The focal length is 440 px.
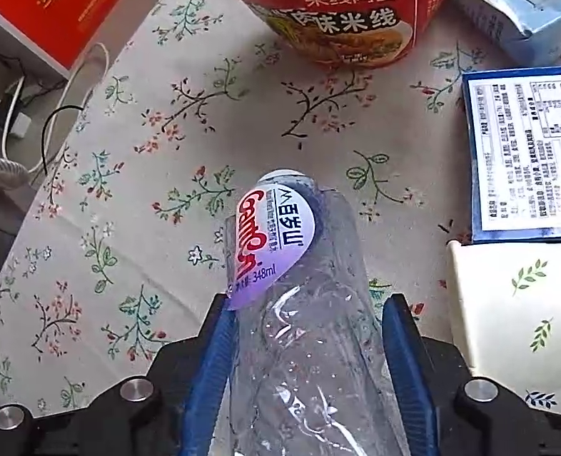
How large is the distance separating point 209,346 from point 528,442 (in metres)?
0.070

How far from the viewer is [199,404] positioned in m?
0.082

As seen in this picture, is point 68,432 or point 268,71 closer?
point 68,432

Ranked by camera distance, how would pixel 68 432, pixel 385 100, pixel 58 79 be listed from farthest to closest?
pixel 58 79
pixel 385 100
pixel 68 432

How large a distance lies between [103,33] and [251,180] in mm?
765

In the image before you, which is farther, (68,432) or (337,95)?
(337,95)

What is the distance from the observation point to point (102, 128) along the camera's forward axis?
0.291 m

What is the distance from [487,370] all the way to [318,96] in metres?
0.165

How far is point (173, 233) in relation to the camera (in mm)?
240

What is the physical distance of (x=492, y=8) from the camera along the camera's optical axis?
0.576 feet

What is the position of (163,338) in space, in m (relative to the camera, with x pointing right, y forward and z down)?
(-0.062, 0.224, 0.059)

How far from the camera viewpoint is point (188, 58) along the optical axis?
27.8cm

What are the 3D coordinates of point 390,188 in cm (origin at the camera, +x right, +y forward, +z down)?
(5.1, 20.0, -1.8)

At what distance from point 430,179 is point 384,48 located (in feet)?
0.227

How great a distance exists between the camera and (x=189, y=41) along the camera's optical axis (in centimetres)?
28.4

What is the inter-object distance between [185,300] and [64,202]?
132 mm

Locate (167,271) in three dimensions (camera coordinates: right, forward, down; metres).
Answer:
(-0.062, 0.234, 0.024)

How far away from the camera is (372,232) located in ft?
0.649

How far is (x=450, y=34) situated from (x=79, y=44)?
0.827 metres

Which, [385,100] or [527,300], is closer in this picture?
[527,300]

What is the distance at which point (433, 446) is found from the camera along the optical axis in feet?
0.223

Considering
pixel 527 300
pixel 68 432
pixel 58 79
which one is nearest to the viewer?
pixel 68 432

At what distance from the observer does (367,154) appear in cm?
20.8
